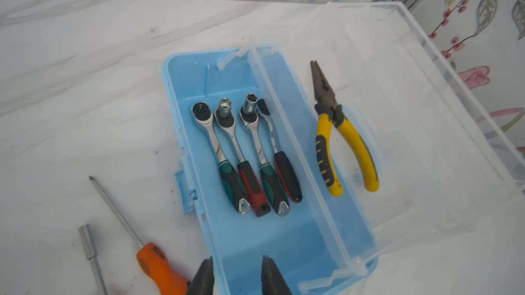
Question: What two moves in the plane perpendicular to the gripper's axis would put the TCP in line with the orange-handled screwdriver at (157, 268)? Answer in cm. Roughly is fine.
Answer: 8 to the left, 9 down

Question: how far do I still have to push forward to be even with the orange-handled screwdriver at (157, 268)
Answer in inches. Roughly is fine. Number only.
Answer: 3

